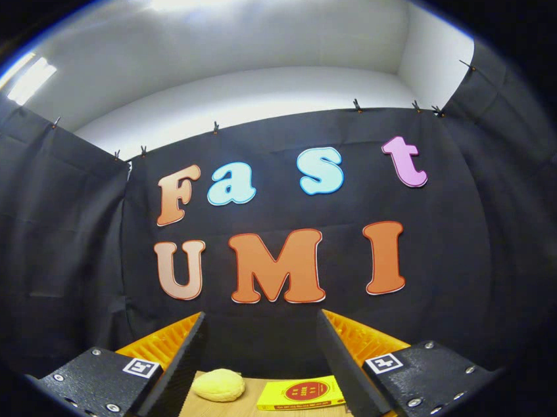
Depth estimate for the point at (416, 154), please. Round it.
82 cm

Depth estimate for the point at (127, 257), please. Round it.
92 cm

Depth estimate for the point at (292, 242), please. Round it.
78 cm

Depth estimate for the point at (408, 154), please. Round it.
83 cm

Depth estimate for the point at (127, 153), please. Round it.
141 cm

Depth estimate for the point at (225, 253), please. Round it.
82 cm

